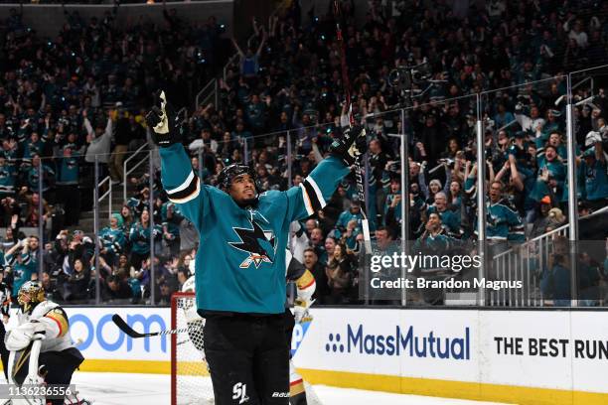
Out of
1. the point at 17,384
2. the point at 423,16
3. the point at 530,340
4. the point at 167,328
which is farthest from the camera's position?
the point at 423,16

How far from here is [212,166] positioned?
11156mm

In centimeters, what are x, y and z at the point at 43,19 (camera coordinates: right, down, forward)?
(-519, -365, 2134)

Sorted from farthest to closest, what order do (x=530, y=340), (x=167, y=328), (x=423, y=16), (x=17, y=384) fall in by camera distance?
(x=423, y=16) > (x=167, y=328) > (x=530, y=340) > (x=17, y=384)

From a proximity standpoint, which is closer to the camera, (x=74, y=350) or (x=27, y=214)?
(x=74, y=350)

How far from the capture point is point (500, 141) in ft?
28.1

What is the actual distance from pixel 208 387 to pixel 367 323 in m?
2.03

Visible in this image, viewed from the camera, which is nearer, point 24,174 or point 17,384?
point 17,384

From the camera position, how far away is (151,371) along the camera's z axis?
465 inches

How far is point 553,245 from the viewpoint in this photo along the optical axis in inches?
317

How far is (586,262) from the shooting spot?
7852mm

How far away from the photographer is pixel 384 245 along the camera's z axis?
938 cm

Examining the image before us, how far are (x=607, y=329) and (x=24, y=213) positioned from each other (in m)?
7.70

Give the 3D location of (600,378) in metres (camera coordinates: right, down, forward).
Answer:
(2.11, 1.25, 7.63)

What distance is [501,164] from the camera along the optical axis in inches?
336

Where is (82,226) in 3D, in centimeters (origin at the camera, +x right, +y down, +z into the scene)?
(-251, 28, 1218)

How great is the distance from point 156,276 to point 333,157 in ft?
23.0

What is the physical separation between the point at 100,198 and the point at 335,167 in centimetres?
768

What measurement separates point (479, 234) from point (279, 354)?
4492 millimetres

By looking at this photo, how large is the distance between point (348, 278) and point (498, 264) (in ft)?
5.64

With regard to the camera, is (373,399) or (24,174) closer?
(373,399)

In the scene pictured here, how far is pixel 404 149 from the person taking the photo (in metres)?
9.32

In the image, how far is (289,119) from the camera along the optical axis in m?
14.1
